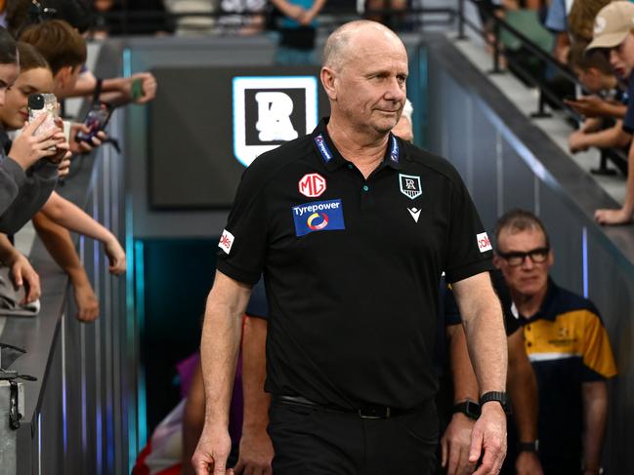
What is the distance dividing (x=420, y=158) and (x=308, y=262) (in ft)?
1.89

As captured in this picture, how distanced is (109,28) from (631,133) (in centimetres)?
1444

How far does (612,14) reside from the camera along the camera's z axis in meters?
13.0

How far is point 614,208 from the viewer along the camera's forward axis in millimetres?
14453

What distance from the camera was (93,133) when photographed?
1457 centimetres

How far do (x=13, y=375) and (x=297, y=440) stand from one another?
0.90 metres

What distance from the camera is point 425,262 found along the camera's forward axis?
8.73 m

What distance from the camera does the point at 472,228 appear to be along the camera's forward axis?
9.01 meters

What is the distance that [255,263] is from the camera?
29.1 ft

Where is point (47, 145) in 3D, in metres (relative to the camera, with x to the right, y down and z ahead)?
(-0.92, -0.31, 9.95)

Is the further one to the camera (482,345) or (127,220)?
(127,220)

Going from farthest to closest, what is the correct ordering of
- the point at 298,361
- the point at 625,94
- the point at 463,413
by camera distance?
the point at 625,94 → the point at 463,413 → the point at 298,361

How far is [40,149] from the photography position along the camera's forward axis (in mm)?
9883

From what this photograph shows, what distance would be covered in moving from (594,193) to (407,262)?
6377 millimetres

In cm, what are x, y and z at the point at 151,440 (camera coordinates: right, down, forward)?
(-89, 110, 1584)

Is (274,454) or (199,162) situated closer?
(274,454)

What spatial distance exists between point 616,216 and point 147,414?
16.7 metres

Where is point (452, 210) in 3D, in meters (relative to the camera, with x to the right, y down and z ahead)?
(0.41, -0.08, 8.93)

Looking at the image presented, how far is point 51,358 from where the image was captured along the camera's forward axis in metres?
10.8

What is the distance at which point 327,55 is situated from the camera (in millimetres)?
8945

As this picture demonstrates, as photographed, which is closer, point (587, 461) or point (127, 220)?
point (587, 461)

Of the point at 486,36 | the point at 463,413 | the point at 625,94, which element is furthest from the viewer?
the point at 486,36

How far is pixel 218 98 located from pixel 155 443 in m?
10.2
